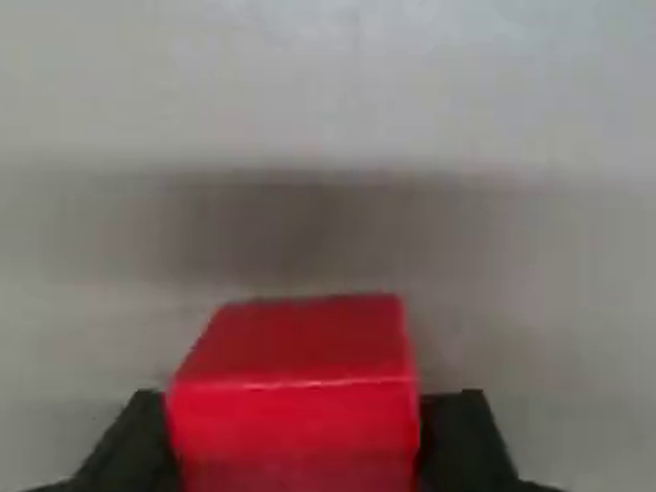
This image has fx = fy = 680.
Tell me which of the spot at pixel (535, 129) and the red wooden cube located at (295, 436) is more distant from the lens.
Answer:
the spot at pixel (535, 129)
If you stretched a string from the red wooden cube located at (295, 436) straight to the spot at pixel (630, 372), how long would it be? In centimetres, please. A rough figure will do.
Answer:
approximately 10 cm
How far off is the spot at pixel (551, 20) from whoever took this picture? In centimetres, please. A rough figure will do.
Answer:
approximately 16 cm
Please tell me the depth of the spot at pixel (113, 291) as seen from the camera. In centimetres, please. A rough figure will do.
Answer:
approximately 18 cm
